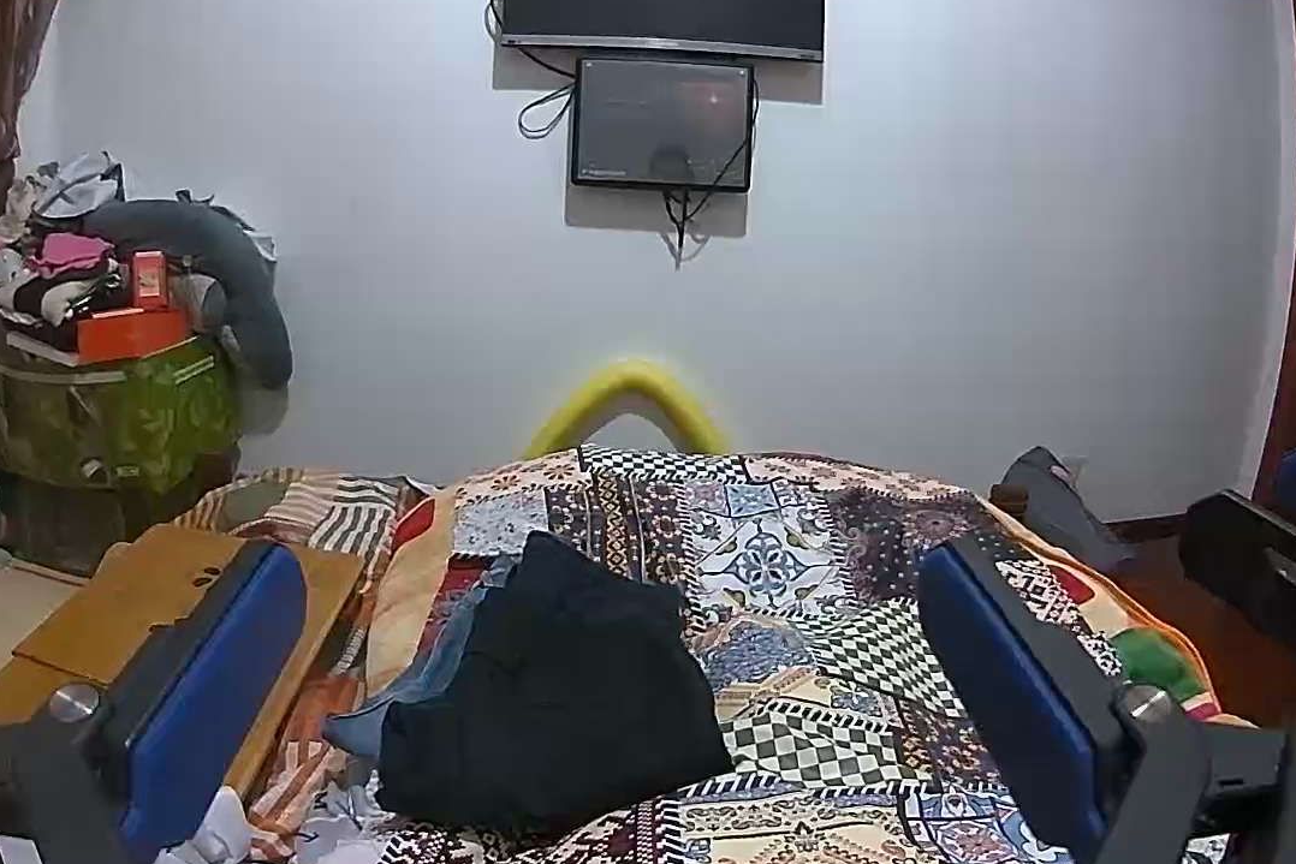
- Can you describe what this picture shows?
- A gripper with blue pads reaches over a bed with a patchwork-patterned cover and folded dark clothing on it, facing a pale wall with two screens, with a pile of belongings on the left.
- please estimate depth for the smaller screen @ (664, 124)
- 1.58 m
- Verify: width of the smaller screen @ (664, 124) > 0.2 m?
- Yes
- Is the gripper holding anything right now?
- No, the gripper's blue-padded jaws are open with nothing held between them.
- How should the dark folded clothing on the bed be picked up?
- Slide one jaw under the folded stack and grip it gently from both sides, keeping it level so it doesn't unfold.
